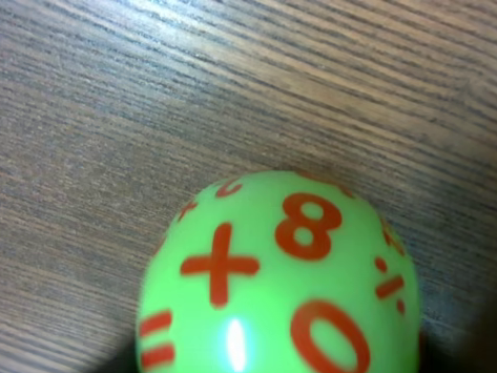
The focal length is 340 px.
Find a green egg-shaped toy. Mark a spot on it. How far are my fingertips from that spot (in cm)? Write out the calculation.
Where the fingertips would meet: at (283, 310), depth ≈ 9.5 cm
Green egg-shaped toy: at (278, 297), depth ≈ 5.4 cm
Ahead = object depth − fingertip depth = 5.4 − 9.5 = -4.1 cm
Right of the fingertips ≈ 0.0 cm
Down from the fingertips ≈ -1.7 cm
Straight-line distance = √(ahead² + right² + down²) = √((-4.1)² + 0.0² + (-1.7)²) = 4.4 cm
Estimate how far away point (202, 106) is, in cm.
10.1
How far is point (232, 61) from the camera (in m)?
0.10
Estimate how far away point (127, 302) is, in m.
0.13
